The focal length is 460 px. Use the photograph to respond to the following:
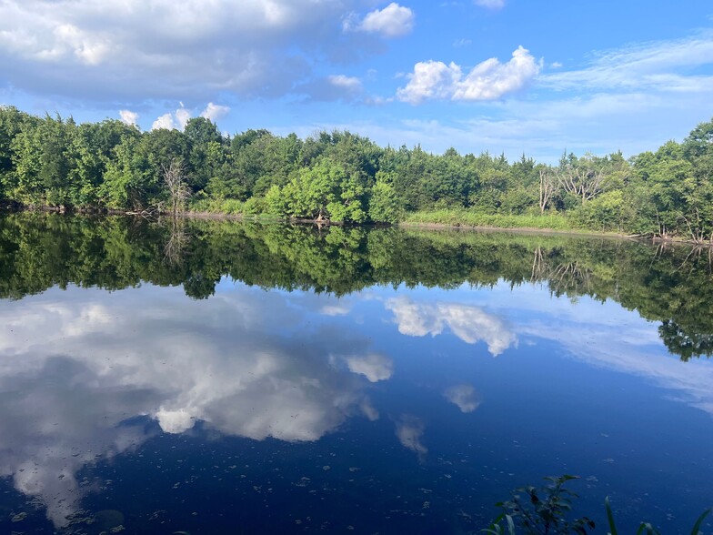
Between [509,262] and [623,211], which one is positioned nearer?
[509,262]

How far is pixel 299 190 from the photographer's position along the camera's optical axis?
163 feet

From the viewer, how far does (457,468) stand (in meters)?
5.26

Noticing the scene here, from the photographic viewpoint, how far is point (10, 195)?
146ft

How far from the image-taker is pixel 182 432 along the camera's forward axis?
5.67 metres

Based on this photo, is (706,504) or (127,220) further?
(127,220)

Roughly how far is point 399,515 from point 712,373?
331 inches

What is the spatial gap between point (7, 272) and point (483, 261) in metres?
20.5

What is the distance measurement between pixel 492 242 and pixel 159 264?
27.7 metres

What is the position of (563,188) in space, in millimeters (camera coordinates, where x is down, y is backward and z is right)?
(-11477, -66750, 30186)

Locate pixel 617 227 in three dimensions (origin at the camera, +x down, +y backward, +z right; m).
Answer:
(-4.69, -53.03, 30.31)

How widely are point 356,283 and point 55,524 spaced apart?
12.8 m

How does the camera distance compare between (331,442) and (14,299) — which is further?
(14,299)

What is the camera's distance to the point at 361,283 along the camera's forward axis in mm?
16406

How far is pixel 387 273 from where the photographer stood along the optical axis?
18.9 meters

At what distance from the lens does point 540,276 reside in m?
20.9

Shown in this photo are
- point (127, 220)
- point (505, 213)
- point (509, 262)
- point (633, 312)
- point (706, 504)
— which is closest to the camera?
point (706, 504)

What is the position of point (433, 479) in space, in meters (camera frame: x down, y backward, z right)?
(2.32, -5.02, 0.84)

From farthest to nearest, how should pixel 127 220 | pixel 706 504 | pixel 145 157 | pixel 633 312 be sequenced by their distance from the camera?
pixel 145 157 > pixel 127 220 > pixel 633 312 > pixel 706 504

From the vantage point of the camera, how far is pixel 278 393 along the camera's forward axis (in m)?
6.91

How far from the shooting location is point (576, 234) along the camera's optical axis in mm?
53781

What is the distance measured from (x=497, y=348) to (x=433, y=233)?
36.0 metres

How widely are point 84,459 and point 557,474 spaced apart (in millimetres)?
5328
